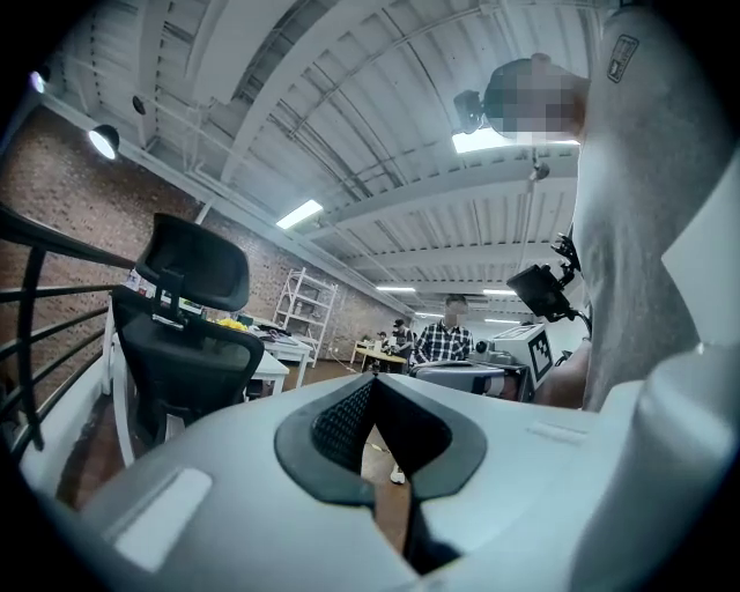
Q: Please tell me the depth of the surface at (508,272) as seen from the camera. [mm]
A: approximately 3381 mm
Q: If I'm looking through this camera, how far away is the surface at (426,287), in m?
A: approximately 5.086 m
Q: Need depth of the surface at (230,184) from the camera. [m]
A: approximately 2.524 m
